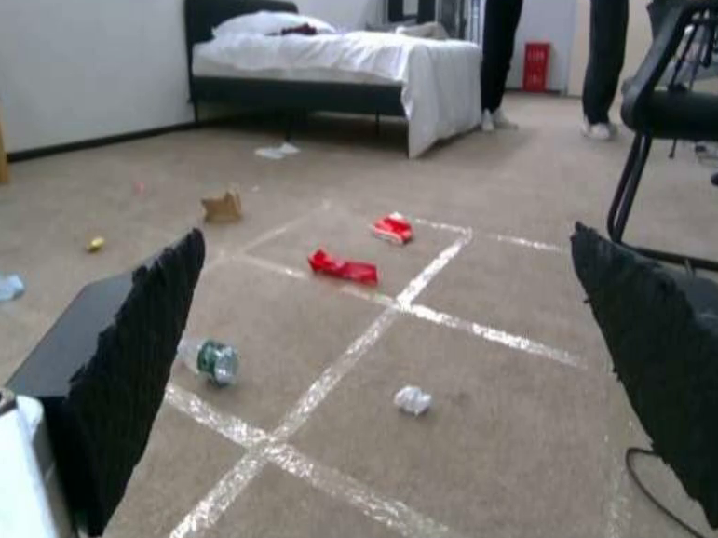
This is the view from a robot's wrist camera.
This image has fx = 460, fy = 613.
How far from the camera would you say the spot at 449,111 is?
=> I'd estimate 10.1 ft.
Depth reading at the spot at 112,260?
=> I'd say 4.8 ft.
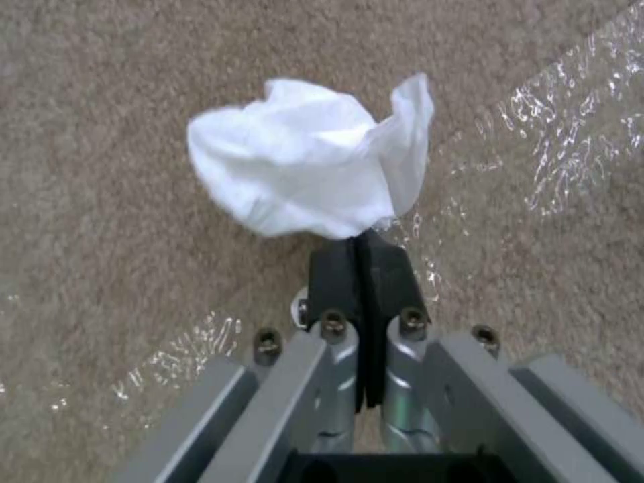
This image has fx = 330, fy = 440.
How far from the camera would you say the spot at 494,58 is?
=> I'd estimate 0.4 ft.
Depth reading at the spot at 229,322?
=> I'd say 0.4 ft.
